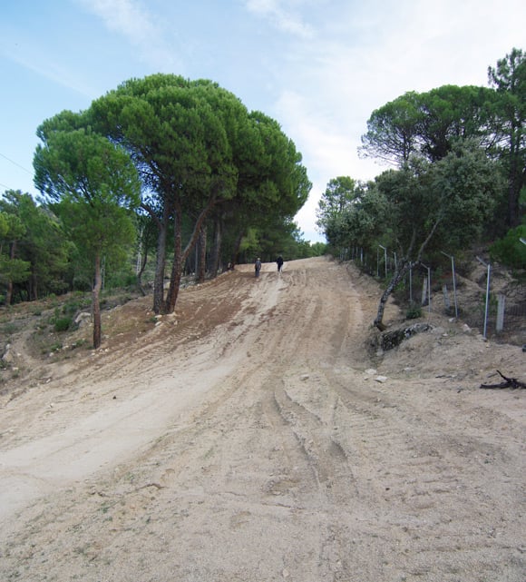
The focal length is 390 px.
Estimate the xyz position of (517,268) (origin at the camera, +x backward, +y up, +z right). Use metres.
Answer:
(-9.01, 0.52, 5.83)

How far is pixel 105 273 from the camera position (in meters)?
13.7

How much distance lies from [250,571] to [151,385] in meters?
6.32

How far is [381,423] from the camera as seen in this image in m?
4.97

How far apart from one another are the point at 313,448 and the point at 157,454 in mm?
1914

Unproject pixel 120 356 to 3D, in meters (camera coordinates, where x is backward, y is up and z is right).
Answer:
(-10.84, -1.80, -3.94)

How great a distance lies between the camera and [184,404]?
702 centimetres

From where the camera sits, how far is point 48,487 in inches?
172

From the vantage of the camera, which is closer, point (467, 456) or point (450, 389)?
point (467, 456)

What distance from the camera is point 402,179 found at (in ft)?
35.3

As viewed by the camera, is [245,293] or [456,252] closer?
[456,252]

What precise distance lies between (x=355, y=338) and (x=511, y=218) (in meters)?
11.4

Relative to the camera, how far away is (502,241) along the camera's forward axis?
925cm

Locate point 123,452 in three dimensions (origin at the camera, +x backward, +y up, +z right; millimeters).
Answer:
(-5074, -2084, -1797)

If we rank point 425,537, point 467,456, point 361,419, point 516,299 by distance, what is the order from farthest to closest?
point 516,299 → point 361,419 → point 467,456 → point 425,537

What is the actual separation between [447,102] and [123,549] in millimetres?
24101

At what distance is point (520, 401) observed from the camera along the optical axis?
4.98 metres

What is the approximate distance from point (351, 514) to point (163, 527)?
155 cm

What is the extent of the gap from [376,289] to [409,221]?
291 inches

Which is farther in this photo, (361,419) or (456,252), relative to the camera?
(456,252)

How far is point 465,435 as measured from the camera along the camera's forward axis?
4.24 m

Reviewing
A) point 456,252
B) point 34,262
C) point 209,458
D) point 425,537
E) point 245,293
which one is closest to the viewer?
point 425,537

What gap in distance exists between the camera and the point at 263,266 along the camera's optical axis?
30.5m
